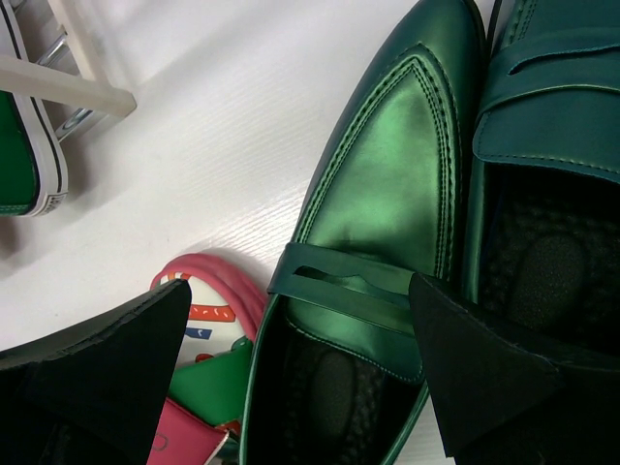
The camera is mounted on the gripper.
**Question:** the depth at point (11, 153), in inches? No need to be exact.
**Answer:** 11 in

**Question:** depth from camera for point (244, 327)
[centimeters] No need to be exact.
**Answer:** 26 cm

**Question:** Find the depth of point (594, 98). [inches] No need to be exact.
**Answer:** 5 in

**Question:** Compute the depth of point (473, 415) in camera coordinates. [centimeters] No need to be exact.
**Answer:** 9 cm

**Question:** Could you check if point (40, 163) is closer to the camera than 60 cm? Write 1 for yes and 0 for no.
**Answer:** 1

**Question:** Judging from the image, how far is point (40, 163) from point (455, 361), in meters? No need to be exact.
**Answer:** 0.32 m

